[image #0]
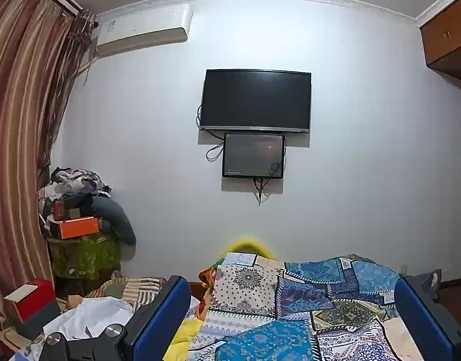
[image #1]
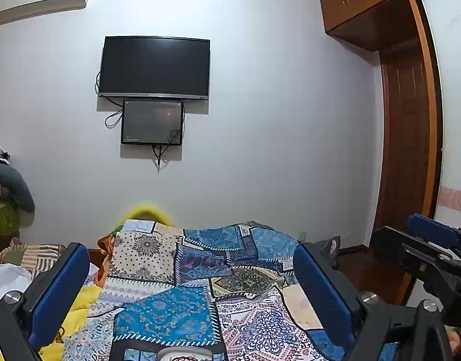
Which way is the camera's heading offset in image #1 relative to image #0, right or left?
right
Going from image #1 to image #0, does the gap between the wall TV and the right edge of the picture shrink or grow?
shrink
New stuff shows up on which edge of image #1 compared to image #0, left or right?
right
